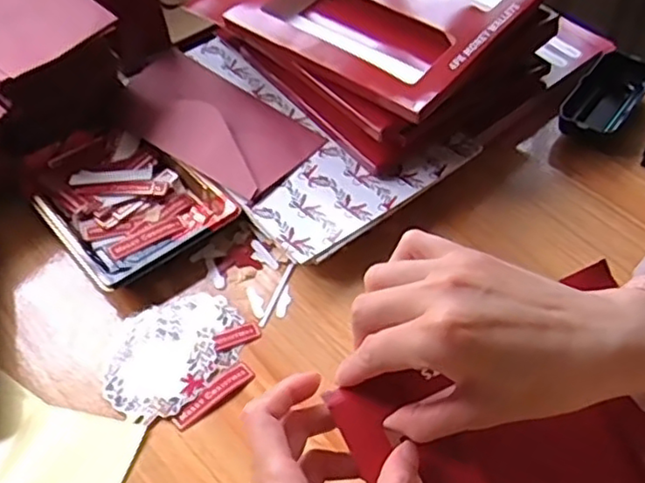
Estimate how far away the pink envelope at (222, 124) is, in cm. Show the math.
Endpoints: (131, 77), (290, 172)
True size ≈ 15.1 cm
Size in the image = √((290 - 131)² + (172 - 77)²) = 185 px
Focal length ≈ 650 px
Depth = focal length × true size / size in the image = 650 × 15.1 / 185 = 53.1 cm
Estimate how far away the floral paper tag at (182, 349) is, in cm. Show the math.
Endpoints: (109, 403), (227, 299)
True size ≈ 10.6 cm
Size in the image = √((227 - 109)² + (403 - 299)²) = 157 px
Depth = focal length × true size / size in the image = 650 × 10.6 / 157 = 43.9 cm
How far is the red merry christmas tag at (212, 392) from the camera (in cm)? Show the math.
Endpoints: (173, 424), (249, 367)
True size ≈ 6.1 cm
Size in the image = √((249 - 173)² + (424 - 367)²) = 95 px
Depth = focal length × true size / size in the image = 650 × 6.1 / 95 = 41.7 cm
